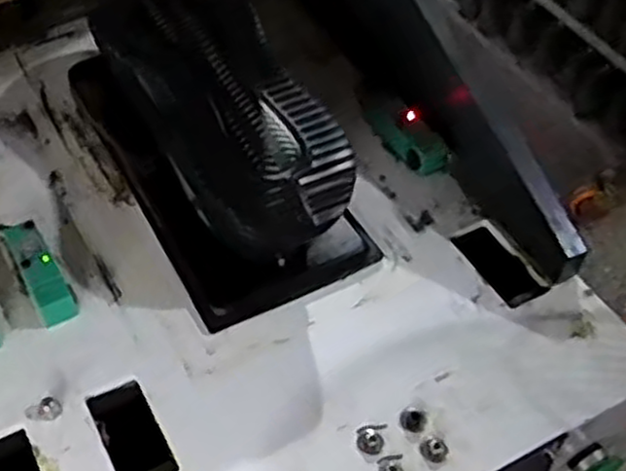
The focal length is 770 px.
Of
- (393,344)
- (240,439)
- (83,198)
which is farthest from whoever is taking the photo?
(83,198)

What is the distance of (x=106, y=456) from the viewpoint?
494 millimetres

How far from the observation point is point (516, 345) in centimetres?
56.9

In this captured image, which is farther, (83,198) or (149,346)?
(83,198)

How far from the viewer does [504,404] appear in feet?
1.772

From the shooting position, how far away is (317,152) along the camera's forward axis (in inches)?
21.83

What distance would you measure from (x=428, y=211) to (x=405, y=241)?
3.7 cm

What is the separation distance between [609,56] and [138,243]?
5.398 ft

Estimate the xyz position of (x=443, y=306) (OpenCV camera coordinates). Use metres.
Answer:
(0.098, 0.053, 0.588)

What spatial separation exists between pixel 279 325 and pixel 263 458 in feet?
0.335

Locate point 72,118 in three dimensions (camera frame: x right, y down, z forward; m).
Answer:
(-0.218, -0.106, 0.693)

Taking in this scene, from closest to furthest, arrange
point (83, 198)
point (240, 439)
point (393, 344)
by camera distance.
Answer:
point (240, 439)
point (393, 344)
point (83, 198)

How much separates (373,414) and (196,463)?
123 mm

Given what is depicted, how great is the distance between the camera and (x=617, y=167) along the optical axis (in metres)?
2.210

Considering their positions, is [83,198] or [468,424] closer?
[468,424]

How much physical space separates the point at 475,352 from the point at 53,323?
12.06 inches

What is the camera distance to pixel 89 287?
57.7 centimetres

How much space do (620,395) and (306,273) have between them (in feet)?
0.772

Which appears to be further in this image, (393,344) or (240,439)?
(393,344)

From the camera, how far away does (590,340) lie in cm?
57.1

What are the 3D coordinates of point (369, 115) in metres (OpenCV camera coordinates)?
(0.051, -0.109, 0.716)

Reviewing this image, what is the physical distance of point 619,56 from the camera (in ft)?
6.280

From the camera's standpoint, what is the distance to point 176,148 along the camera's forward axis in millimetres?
593
